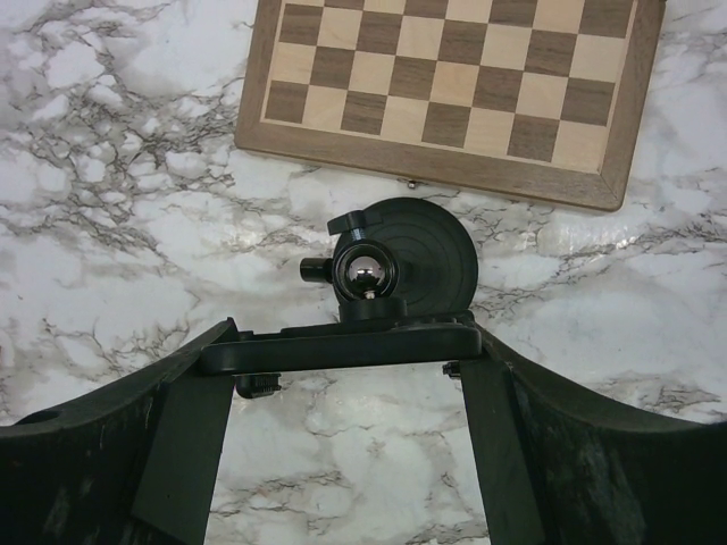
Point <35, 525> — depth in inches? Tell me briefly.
In this image, the depth of point <35, 525> is roughly 2.4 inches.

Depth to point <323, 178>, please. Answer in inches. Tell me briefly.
Along the camera's viewing axis, point <323, 178> is 14.2 inches out.

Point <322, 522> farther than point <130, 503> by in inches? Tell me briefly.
Subtracting the depth of point <130, 503> from that of point <322, 522> gives 11.2 inches.

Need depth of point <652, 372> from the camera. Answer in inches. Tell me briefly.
Point <652, 372> appears at a camera distance of 12.7 inches.

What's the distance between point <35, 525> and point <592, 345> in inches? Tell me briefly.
The distance of point <35, 525> from point <592, 345> is about 13.5 inches.

